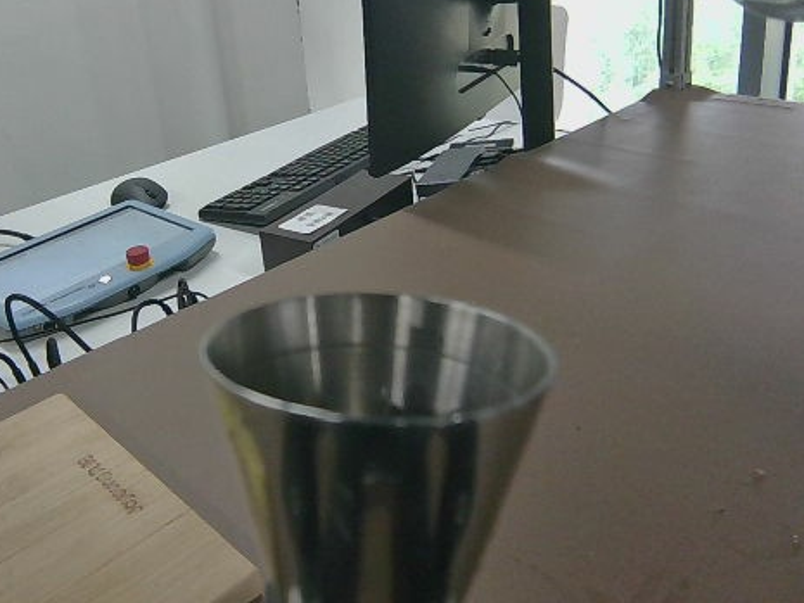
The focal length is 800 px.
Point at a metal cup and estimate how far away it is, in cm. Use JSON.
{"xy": [374, 425], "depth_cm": 9.0}
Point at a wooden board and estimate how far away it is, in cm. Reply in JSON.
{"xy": [37, 508], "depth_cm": 47.6}
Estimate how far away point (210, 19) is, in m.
2.619
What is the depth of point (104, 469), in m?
0.502
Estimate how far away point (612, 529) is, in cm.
43.5
